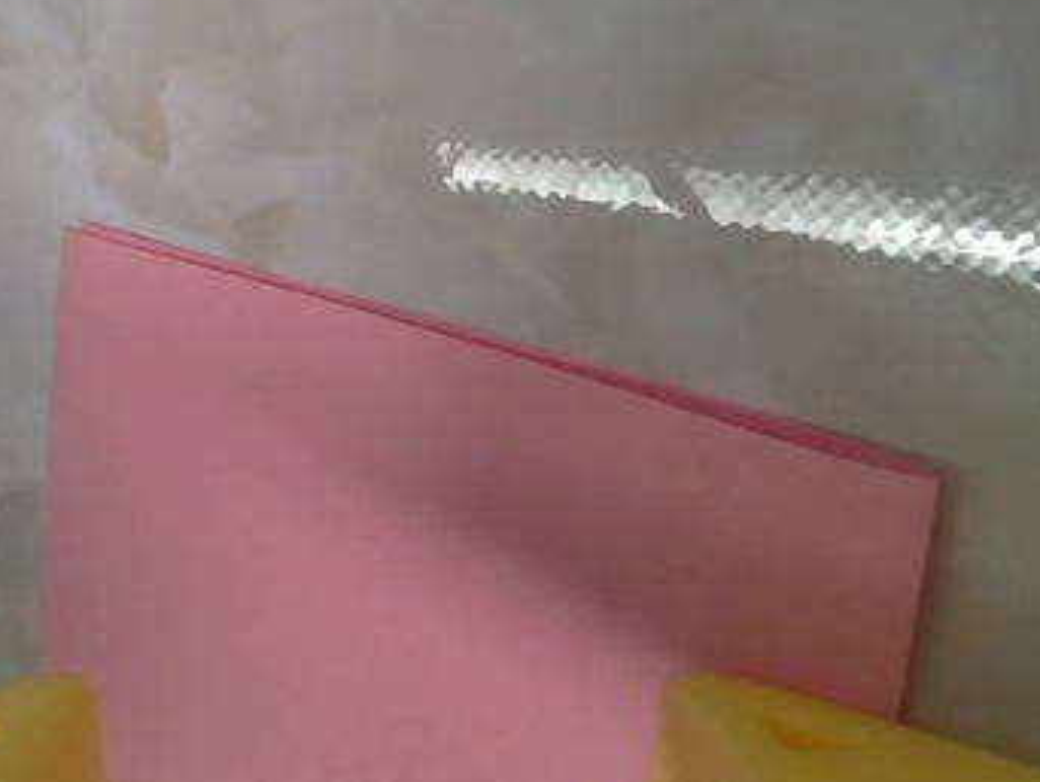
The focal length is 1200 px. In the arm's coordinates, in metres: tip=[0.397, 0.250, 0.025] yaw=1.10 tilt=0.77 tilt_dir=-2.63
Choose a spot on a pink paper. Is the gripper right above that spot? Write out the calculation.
Pink paper: pixel (390, 564)
Going straight down, the gripper lands at: (484, 677)
Offset right in the picture: about -0.010 m
Offset up in the picture: about 0.008 m
Picture right, in the arm's axes = (cos(yaw), sin(yaw)) = (cos(1.10), sin(1.10)) = (0.454, 0.891)
Picture up, in the arm's axes = (-sin(yaw), cos(yaw)) = (-0.891, 0.454)
Move = offset right * picture right + offset up * picture up = -0.010 * (0.454, 0.891) + 0.008 * (-0.891, 0.454) = (-0.012, -0.005) m
Goal = tip + move = (0.397, 0.250) + (-0.012, -0.005) = (0.385, 0.245) m
Length of the move = sqrt((-0.012)^2 + (-0.005)^2) = 0.013 m
Lined up (within 0.02 m)? 0.013 < 0.02, so yes
